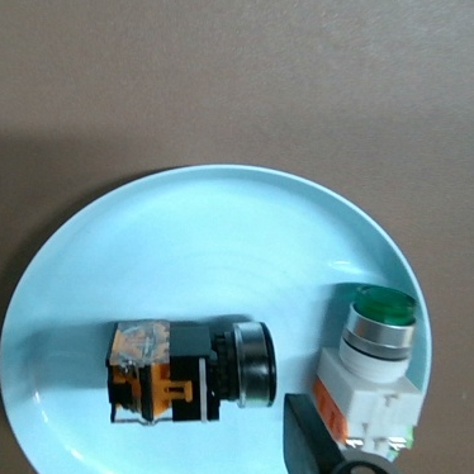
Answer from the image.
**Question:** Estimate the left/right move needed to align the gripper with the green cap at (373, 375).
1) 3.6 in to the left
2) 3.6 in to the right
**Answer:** 2

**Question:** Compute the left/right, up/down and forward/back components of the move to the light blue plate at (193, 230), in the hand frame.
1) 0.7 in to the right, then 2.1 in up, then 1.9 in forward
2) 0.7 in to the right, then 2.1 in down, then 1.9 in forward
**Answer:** 1

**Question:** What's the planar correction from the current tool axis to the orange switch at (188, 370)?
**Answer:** 0.6 in to the right, then 0.1 in up

